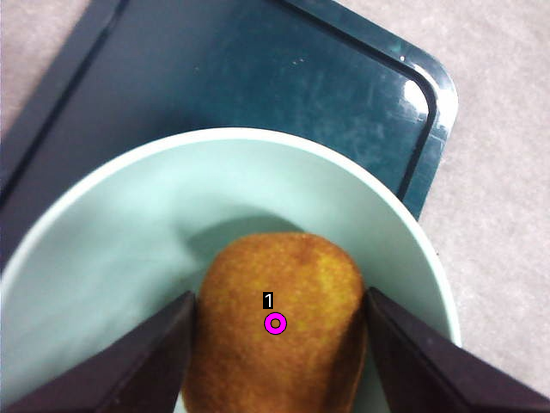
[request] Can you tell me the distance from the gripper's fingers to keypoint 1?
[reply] 22 mm.
